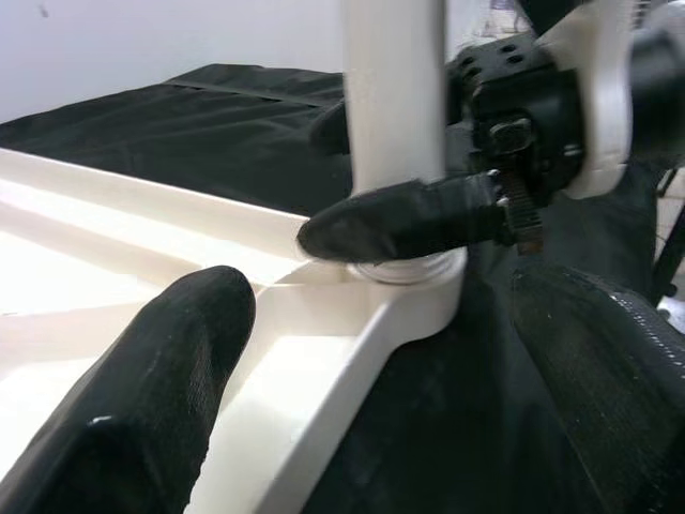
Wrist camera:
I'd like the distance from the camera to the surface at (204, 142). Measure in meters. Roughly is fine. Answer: 0.43 m.
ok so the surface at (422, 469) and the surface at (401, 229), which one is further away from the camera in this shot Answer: The surface at (422, 469).
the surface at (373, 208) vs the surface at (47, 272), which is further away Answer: The surface at (47, 272).
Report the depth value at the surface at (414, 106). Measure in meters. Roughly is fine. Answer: 0.15 m.
